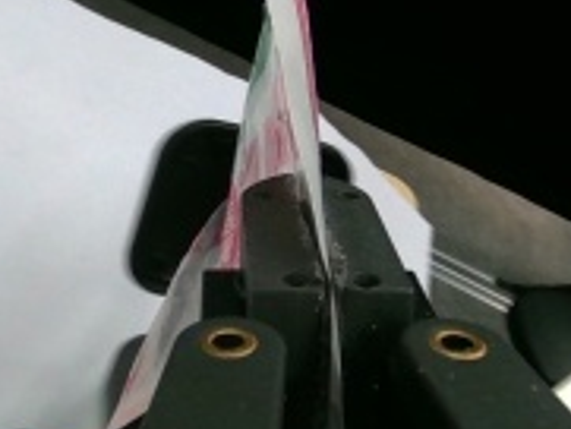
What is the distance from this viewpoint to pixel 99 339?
13.25 inches

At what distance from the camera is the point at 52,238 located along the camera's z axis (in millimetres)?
365

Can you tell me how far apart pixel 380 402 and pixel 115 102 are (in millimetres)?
409

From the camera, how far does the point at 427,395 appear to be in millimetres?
67

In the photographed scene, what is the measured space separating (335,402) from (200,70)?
0.464 m

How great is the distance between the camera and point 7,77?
43.4cm

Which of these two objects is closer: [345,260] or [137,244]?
[345,260]

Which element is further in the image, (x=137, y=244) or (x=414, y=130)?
(x=414, y=130)

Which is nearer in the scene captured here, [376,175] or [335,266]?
[335,266]

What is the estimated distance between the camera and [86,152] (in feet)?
1.367

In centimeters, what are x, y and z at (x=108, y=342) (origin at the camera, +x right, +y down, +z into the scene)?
(-8.8, 6.3, 33.7)

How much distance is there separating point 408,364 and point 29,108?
1.314 feet

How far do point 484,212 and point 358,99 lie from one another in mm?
502

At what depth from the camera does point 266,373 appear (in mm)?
68

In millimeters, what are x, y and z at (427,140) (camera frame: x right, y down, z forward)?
(301, -159, 1479)

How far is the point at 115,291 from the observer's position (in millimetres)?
358

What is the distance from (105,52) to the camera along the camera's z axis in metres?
0.491

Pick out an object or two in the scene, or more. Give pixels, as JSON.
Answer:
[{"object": "thin film", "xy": [285, 48]}]
